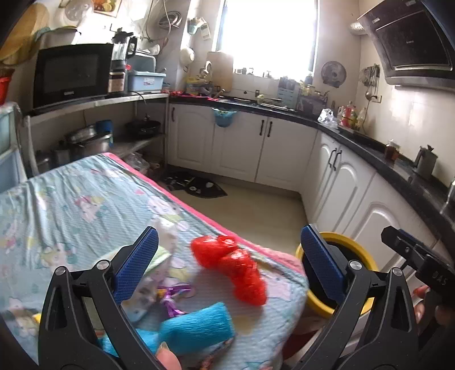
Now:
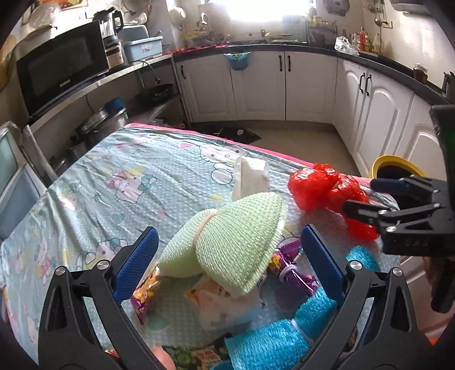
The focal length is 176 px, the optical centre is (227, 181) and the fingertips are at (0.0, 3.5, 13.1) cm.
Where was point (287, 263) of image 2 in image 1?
[167, 296]
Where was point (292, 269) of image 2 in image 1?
[167, 300]
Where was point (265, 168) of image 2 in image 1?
[173, 229]
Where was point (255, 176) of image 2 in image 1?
[163, 233]
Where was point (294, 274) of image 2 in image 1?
[167, 304]
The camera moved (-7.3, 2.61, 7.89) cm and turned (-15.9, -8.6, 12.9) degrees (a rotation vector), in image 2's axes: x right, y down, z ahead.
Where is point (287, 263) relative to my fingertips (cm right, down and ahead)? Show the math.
Match in image 1: (167, 296)
Lens distortion: too large to triangulate
Estimated depth ≈ 14.3 cm
Right of the camera ≈ 5.5 cm
Down from the camera ≈ 7.6 cm
From the fingertips = (right, down, depth) − fingertips = (5.5, 7.6, 14.3) − (0.0, 3.5, 13.1) = (5.5, 4.1, 1.2) cm
Would closing now pinch that exact spot? no
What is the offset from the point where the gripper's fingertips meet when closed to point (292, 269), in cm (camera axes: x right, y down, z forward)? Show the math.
Match in image 1: (167, 300)
Lens distortion: too large to triangulate
Estimated depth ≈ 13.4 cm
Right of the camera ≈ 5.8 cm
Down from the camera ≈ 7.9 cm
From the fingertips = (right, down, depth) − fingertips = (5.8, 7.9, 13.4) − (0.0, 3.5, 13.1) = (5.8, 4.4, 0.3) cm
Would closing now pinch that exact spot? no
